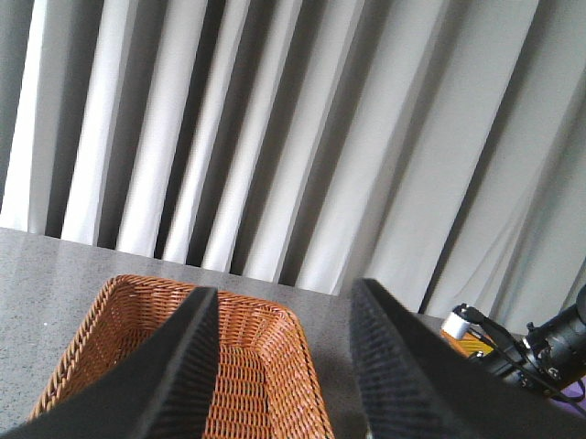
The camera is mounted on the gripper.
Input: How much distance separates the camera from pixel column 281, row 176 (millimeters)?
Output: I'd say 799 mm.
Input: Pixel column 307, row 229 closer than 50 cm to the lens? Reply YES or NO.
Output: NO
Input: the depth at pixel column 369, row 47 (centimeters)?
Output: Estimated at 75.6 cm.
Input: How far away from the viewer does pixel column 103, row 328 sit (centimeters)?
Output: Its depth is about 47.9 cm.
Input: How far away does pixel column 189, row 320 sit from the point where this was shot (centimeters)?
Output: 9.4 cm from the camera.
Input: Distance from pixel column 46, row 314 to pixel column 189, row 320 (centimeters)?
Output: Roughly 55.2 cm.
